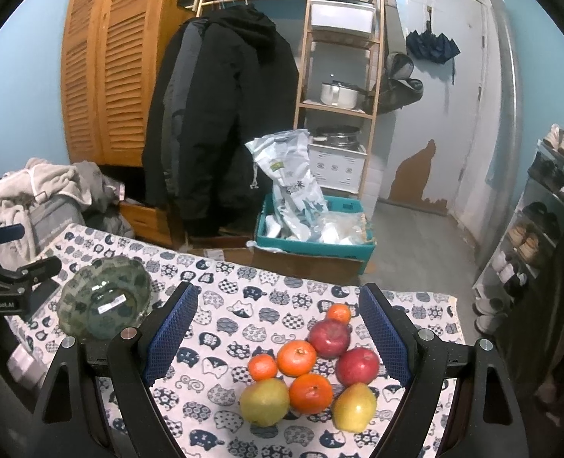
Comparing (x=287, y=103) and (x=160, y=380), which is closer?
(x=160, y=380)

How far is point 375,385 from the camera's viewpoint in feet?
1.034

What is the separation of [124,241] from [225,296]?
33.2 cm

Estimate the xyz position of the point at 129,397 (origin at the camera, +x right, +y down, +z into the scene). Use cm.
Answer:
(-4.2, 4.8, 4.3)

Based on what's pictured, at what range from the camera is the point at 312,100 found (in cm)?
95.6

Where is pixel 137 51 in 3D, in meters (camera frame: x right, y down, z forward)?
(-0.538, -0.660, 0.559)

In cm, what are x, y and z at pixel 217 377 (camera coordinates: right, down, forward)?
(-10.1, 23.7, 30.8)

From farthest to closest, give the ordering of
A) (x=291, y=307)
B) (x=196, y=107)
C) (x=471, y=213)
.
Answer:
(x=471, y=213) > (x=196, y=107) > (x=291, y=307)

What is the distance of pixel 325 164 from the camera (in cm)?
83.4

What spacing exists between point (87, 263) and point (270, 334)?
0.505 metres

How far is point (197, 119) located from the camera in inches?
23.96

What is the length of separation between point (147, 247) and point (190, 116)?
1.306ft

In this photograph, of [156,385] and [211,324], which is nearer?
[156,385]

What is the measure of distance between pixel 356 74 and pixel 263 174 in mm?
708

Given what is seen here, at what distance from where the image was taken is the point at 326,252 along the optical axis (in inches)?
25.90

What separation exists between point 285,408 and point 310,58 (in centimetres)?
122.7

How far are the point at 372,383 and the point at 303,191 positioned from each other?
0.604 metres

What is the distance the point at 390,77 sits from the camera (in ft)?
2.252

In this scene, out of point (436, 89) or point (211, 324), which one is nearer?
point (211, 324)

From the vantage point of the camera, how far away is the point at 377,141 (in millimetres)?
1054

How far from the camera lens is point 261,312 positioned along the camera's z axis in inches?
17.05

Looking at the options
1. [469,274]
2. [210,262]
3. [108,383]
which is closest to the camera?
[108,383]

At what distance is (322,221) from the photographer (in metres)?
0.704
